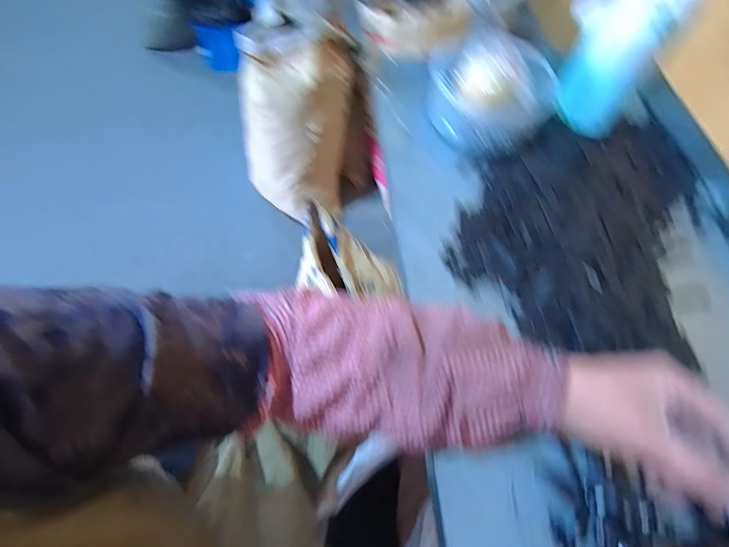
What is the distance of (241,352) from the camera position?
26.1cm

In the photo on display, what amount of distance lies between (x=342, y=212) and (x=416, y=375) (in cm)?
128.3

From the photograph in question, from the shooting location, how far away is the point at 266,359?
0.27m

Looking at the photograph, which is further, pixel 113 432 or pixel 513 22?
pixel 513 22

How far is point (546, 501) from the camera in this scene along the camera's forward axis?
0.978ft

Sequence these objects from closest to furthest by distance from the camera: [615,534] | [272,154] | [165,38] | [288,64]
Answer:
1. [615,534]
2. [288,64]
3. [272,154]
4. [165,38]

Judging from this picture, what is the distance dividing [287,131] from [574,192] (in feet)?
3.07

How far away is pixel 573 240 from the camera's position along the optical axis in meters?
0.41

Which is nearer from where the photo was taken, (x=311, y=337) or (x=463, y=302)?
(x=311, y=337)

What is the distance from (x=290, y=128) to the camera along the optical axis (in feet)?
3.78

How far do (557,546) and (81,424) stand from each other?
32.9 centimetres

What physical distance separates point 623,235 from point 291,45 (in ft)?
3.18

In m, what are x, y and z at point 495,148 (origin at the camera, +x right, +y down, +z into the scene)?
(0.169, -0.161, 0.484)

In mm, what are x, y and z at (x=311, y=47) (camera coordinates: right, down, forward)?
(-149, -637, 1062)

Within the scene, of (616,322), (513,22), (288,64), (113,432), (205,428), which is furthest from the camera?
(513,22)

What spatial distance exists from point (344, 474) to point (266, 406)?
0.38 metres

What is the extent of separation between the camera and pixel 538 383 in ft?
0.89

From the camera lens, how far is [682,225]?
439 mm

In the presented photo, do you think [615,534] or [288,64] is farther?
[288,64]

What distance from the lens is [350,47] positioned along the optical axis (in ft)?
3.79

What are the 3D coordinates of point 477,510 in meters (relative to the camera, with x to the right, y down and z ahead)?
(0.090, 0.189, 0.300)

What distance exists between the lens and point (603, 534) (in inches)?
11.06

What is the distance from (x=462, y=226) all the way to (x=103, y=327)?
1.163 ft
